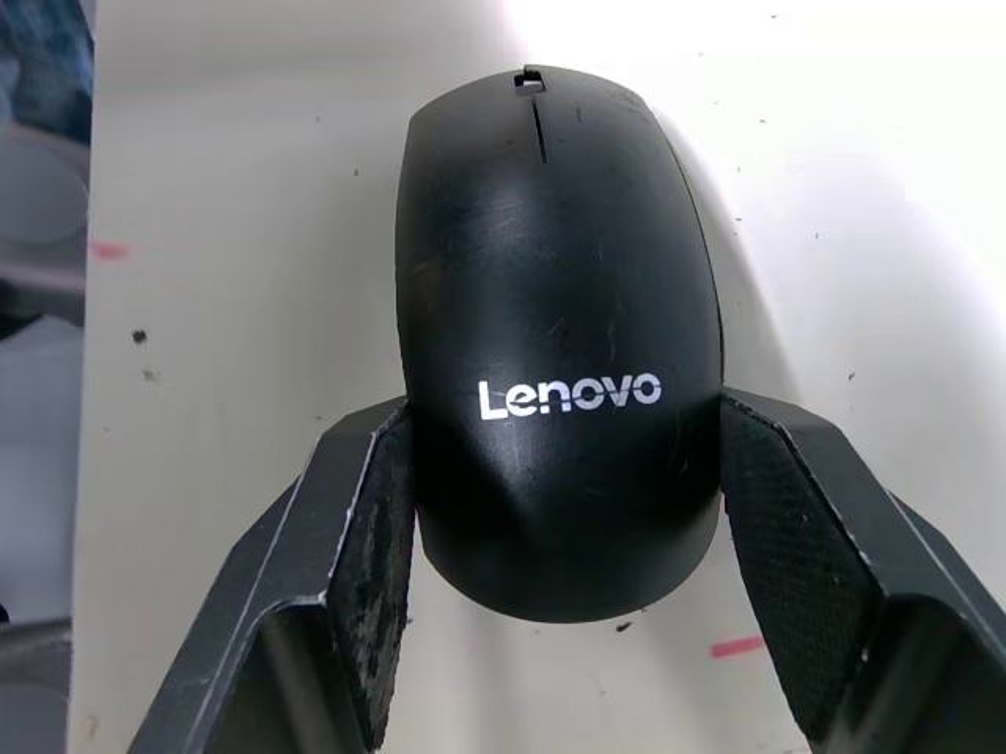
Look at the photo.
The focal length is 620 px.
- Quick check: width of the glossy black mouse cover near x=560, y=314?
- Roughly 0.051 meters.
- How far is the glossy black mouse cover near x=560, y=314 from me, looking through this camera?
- Roughly 0.089 meters.
